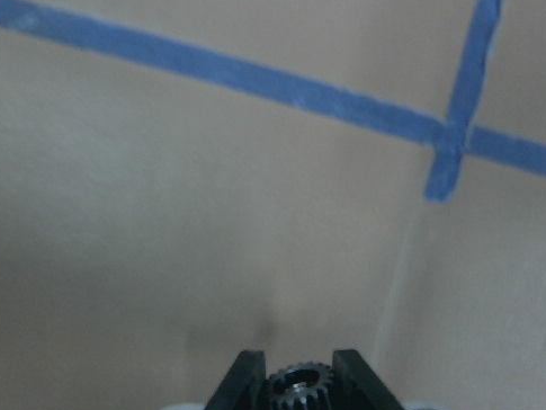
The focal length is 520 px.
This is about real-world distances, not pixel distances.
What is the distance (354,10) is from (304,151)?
0.156 ft

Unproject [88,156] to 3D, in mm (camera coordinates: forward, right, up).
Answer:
(163, -59, 16)

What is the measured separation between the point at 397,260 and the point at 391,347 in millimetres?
30

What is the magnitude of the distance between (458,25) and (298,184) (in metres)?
0.073

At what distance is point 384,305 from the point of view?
0.177 metres

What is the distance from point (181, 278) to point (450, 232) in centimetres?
9.1

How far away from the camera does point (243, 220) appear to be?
17.0cm

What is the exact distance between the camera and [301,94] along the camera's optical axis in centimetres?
16.8

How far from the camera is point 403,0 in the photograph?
0.551ft

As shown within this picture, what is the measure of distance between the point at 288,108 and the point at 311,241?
0.144 ft

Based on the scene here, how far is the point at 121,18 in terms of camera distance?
160 millimetres

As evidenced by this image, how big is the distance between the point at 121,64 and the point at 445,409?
0.158 m

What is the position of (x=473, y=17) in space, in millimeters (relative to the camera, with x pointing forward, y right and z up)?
(171, 65, 61)

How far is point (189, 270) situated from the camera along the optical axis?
0.170 meters

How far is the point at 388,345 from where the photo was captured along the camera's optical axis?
179 millimetres

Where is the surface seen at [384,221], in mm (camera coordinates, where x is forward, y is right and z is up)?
(174, 37, -5)

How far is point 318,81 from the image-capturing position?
16.8 centimetres

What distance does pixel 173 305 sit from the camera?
17.1 cm
